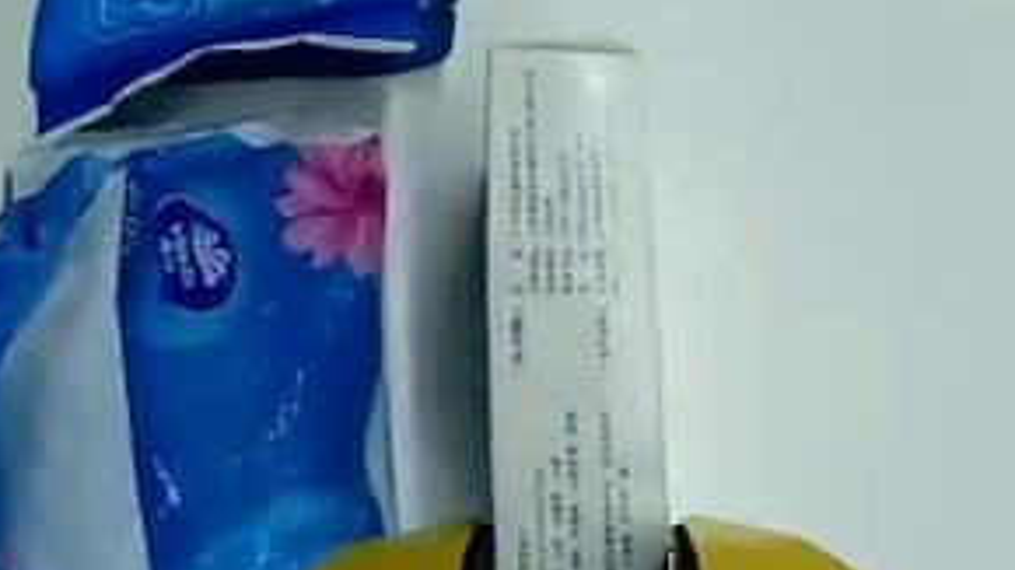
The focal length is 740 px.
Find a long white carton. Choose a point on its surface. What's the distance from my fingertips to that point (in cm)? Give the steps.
Where the fingertips would meet: at (643, 506), depth ≈ 12.8 cm
Long white carton: at (582, 512), depth ≈ 10.9 cm
Forward = object depth - fingertip depth = 10.9 - 12.8 = -1.9 cm
Right of the fingertips ≈ -1.1 cm
Down from the fingertips ≈ -0.7 cm
Straight-line distance = √(forward² + right² + down²) = √((-1.9)² + (-1.1)² + (-0.7)²) = 2.3 cm
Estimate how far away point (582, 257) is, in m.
0.13
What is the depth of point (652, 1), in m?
0.21
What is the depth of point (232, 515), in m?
0.10
